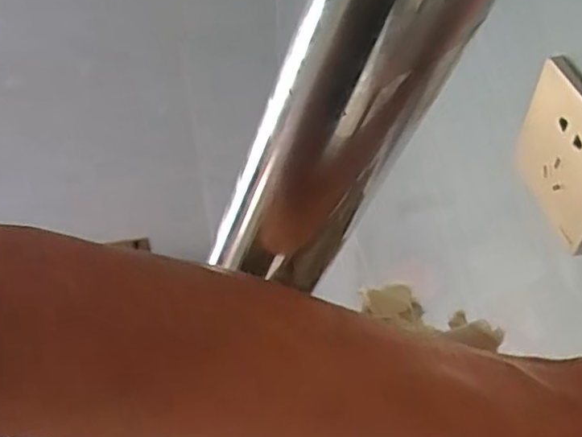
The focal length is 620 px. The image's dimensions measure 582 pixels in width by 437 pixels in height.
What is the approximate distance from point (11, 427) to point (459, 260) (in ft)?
1.404

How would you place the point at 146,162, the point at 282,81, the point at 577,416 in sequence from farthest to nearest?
the point at 146,162 → the point at 282,81 → the point at 577,416

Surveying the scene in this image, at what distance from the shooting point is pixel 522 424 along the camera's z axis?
0.227 meters

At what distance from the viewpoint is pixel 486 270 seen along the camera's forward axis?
56.0 cm

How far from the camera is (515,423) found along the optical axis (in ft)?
0.742

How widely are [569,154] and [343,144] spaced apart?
0.637 ft

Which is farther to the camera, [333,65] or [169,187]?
[169,187]

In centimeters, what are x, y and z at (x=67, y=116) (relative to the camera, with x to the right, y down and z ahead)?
(-15.7, -7.2, 42.1)

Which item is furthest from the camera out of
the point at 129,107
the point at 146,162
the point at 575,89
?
the point at 146,162

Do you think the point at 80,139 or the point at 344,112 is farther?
the point at 80,139

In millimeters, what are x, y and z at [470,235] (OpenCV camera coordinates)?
(156, 14, 562)

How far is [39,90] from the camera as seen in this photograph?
39.9 cm

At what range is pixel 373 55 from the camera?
9.25 inches

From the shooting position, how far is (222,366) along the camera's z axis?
0.707 feet

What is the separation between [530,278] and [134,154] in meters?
0.346

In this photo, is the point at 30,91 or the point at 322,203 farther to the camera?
the point at 30,91

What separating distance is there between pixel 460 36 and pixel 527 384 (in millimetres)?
131

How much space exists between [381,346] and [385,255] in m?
0.353

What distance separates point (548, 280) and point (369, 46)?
377 mm

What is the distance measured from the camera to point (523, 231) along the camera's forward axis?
0.542 meters

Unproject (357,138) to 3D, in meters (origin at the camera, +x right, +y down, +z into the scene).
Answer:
(0.028, -0.035, 0.268)

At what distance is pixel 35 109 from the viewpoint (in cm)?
41.1

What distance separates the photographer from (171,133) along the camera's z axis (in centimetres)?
45.3
